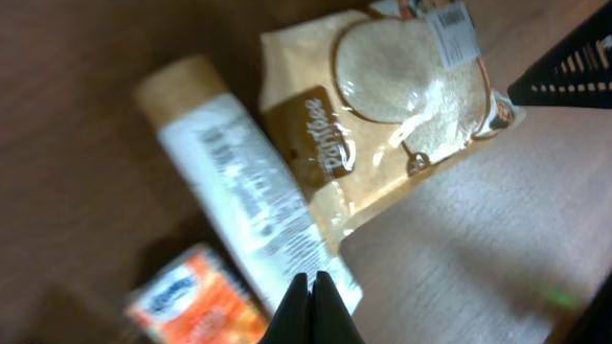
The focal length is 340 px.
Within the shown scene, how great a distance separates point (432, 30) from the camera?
27.1 cm

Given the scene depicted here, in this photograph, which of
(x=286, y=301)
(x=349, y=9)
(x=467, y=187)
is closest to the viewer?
(x=286, y=301)

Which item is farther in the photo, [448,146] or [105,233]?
[448,146]

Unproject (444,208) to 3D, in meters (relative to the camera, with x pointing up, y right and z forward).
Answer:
(-0.033, 0.125, 0.304)

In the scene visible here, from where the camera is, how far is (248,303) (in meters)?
0.224

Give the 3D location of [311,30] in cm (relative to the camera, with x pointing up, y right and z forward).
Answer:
(10.2, 0.4, 24.4)

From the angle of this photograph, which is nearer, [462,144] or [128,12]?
[128,12]

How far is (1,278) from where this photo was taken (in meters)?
0.197

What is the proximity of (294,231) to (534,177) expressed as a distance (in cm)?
27.5

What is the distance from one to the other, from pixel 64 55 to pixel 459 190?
12.51 inches

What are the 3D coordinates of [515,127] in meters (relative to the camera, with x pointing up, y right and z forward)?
(0.045, 0.210, 0.333)

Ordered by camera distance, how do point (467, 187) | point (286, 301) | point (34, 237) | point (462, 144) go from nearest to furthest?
1. point (286, 301)
2. point (34, 237)
3. point (462, 144)
4. point (467, 187)

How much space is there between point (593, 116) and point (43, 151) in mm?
517

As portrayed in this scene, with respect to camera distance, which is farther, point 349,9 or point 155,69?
point 349,9

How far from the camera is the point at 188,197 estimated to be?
0.231 metres

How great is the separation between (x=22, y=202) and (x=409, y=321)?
0.295 meters

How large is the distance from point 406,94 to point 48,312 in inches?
11.12

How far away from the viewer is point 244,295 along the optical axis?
0.223m

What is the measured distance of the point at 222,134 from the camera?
0.192 meters

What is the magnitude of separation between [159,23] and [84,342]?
0.677ft

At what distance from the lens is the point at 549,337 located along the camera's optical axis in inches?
14.09

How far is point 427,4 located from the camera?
0.277m

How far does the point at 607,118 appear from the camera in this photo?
384 millimetres
